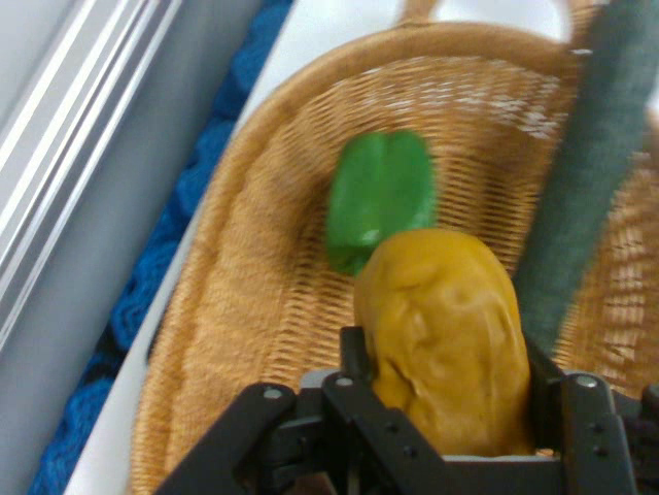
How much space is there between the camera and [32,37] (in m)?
0.506

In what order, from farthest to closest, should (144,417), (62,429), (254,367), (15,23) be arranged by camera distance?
(62,429) → (15,23) → (254,367) → (144,417)

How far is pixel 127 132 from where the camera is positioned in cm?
63.0

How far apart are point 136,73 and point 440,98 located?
32.4cm

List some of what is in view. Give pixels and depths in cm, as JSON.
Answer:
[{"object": "green pepper", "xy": [380, 197], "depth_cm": 34.5}, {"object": "lumpy yellow-brown potato", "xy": [445, 330], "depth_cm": 15.1}]

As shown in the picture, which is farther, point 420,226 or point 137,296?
point 137,296

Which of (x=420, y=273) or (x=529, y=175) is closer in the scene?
(x=420, y=273)

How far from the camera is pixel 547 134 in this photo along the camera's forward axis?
39.3 cm

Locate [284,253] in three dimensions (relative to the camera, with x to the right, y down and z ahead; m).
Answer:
(-0.029, 0.004, 0.401)

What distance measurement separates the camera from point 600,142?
0.312 m

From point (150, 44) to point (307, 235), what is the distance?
307 mm

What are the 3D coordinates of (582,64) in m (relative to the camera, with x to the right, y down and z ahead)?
(0.132, -0.096, 0.330)

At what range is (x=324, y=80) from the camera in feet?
1.232

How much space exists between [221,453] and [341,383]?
0.031 meters

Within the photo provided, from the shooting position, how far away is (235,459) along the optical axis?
109 mm

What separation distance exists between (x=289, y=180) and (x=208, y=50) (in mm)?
384

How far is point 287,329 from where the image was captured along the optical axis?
0.389 meters

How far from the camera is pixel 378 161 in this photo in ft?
1.159
